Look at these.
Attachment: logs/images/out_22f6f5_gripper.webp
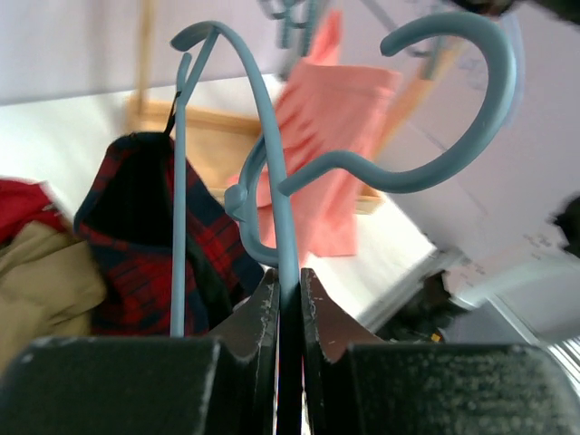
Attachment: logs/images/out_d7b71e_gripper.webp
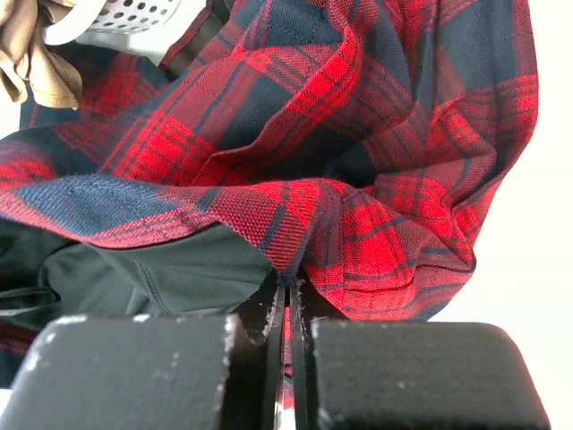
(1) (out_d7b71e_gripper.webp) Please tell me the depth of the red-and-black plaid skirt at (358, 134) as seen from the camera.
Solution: 20 centimeters
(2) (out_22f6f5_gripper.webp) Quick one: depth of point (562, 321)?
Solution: 89 centimeters
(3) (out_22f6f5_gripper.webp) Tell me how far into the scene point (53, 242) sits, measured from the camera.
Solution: 43 centimeters
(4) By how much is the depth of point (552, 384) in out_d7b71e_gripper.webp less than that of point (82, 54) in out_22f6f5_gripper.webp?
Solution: 46 centimeters
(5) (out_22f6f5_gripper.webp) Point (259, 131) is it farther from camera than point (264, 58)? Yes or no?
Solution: no
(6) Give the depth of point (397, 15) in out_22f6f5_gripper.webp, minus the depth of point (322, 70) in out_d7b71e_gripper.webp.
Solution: 64 centimeters
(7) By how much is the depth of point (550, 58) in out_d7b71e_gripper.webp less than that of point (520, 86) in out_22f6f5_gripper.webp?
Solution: 53 centimeters
